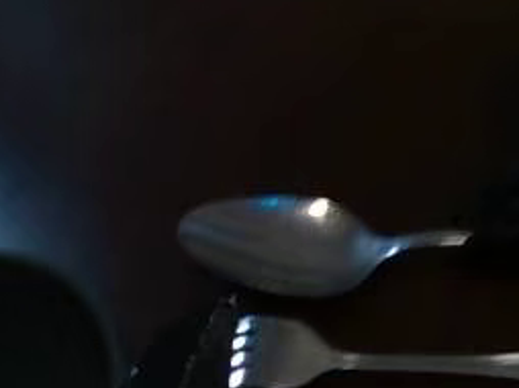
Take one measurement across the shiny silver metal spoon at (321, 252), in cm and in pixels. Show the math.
Physical size ≈ 3.4 cm
Edge pixels: (318, 296), (326, 198)
Size in the image = √((326 − 318)² + (296 − 198)²) = 98 px
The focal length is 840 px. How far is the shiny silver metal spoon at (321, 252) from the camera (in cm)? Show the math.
Depth = focal length × physical size / size in the image = 840 × 3.4 / 98 = 29.1 cm
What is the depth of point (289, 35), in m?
0.36
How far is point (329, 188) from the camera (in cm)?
30.5
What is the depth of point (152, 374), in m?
0.09
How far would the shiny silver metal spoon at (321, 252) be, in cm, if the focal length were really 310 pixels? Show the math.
Depth = focal length × physical size / size in the image = 310 × 3.4 / 98 = 10.8 cm
